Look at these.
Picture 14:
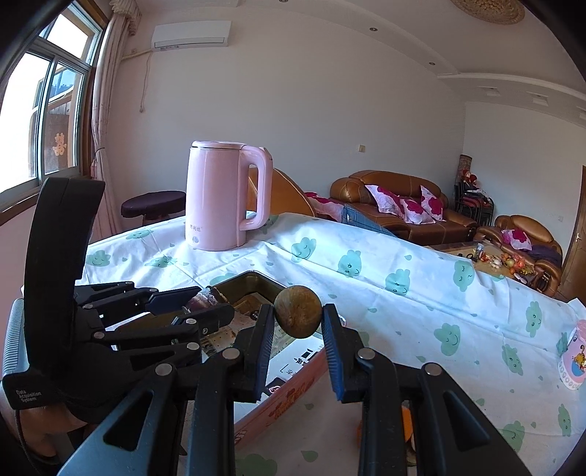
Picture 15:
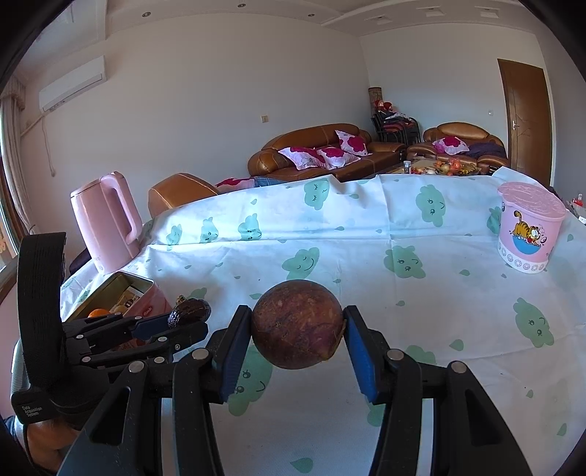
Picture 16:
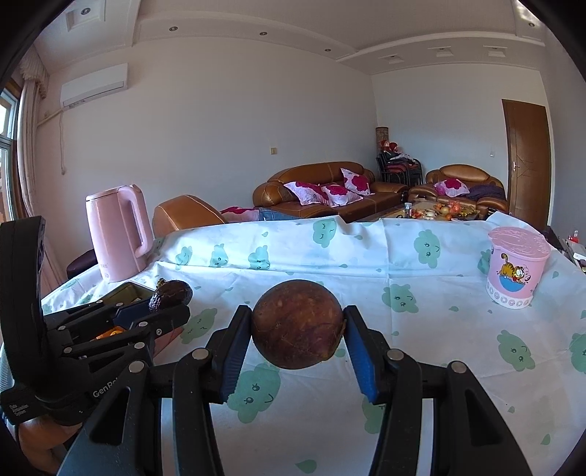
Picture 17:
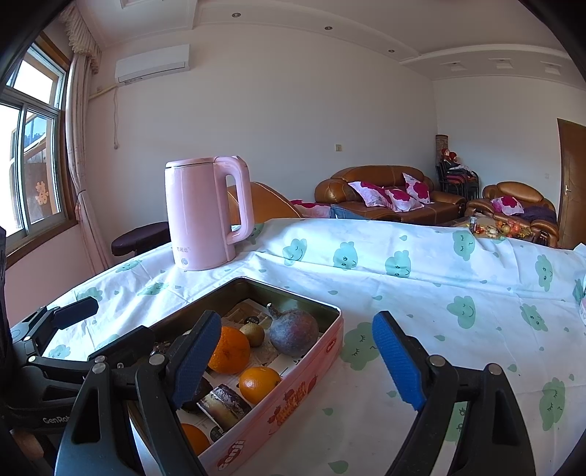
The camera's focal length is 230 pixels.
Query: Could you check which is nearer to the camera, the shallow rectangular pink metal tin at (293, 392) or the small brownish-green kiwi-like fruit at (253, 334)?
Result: the shallow rectangular pink metal tin
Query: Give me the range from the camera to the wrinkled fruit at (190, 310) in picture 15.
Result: 0.5 ft
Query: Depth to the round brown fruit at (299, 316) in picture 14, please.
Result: 0.4 ft
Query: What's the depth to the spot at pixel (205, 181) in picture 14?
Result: 1.3 ft
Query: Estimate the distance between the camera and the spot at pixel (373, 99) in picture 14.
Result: 7.4 ft
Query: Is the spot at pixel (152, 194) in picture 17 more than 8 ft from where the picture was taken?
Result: no
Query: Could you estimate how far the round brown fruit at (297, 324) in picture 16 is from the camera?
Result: 0.3 ft
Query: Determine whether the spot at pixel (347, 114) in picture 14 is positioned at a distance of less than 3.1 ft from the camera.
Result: no
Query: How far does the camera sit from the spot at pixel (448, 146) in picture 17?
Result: 10.5 ft
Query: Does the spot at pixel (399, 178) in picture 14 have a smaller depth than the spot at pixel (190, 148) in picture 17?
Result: no
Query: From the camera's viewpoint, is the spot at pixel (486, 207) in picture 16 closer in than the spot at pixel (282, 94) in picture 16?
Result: yes
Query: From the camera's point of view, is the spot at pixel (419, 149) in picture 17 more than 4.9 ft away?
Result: yes
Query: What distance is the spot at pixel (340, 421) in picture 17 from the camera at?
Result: 0.4 ft
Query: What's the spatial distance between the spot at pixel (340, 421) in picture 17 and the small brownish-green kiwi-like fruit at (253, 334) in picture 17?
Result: 0.4 ft
